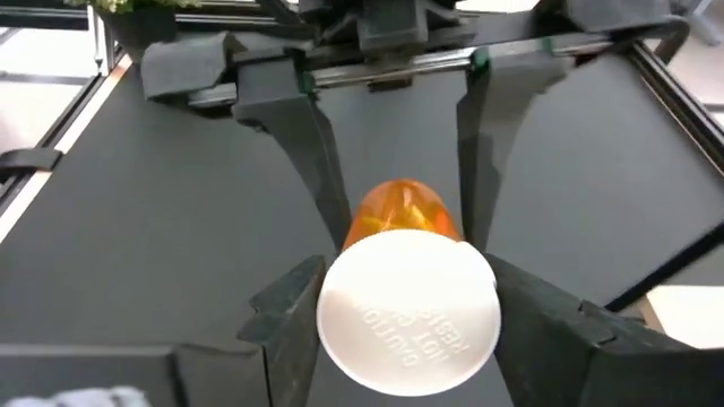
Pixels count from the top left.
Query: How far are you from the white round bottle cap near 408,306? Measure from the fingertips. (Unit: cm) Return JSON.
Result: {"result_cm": 2.7}
